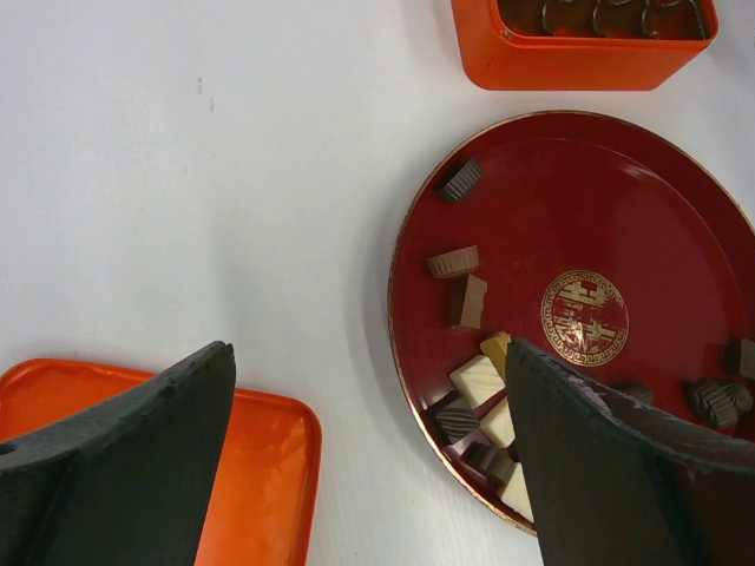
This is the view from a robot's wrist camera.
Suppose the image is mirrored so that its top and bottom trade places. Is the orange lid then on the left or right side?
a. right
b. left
b. left
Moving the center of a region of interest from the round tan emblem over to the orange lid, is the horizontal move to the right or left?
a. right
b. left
b. left
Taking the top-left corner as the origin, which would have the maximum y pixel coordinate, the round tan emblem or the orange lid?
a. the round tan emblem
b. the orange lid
b. the orange lid
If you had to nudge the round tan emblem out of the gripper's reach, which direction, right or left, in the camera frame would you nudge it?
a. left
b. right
b. right
